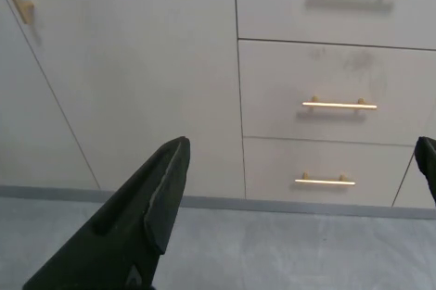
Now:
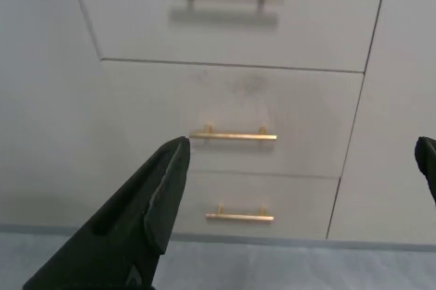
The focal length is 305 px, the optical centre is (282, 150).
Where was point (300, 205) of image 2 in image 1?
[376, 171]
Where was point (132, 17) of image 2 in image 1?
[276, 4]
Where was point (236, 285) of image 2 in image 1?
[320, 243]
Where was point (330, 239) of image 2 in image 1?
[396, 205]
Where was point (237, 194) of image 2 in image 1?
[323, 161]
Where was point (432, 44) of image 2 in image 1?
out of view
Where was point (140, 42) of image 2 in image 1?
[277, 25]
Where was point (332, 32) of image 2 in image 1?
out of view
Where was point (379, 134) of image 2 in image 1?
out of view
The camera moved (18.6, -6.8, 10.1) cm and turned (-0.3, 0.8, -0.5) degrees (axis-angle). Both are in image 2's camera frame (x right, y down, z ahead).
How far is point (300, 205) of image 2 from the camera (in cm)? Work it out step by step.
In image 1: (376, 171)
Lens distortion: small
Without the rotation = (376, 171) rotated by (0.3, -0.8, 0.5) degrees = (371, 170)
Parallax in x = 371 - 300 = 71 px
Pixels from centre = 371 - 282 = 89 px
Depth = (focal length × move right - pixels from centre × move ahead) / parallax = (305 × 18.6 - 89 × 10.1) / 71 = (5673 - 898.9) / 71 = 4774.1 / 71 = 67.2 cm
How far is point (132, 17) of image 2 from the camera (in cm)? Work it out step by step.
In image 1: (276, 4)
Lens distortion: small
Without the rotation = (276, 4) rotated by (0.3, -0.8, 0.5) degrees = (273, 2)
Parallax in x = 273 - 132 = 141 px
Pixels from centre = 273 - 282 = -9 px
Depth = (focal length × move right - pixels from centre × move ahead) / parallax = (305 × 18.6 - (-9) × 10.1) / 141 = (5673 - (-90.9)) / 141 = 5763.9 / 141 = 40.9 cm
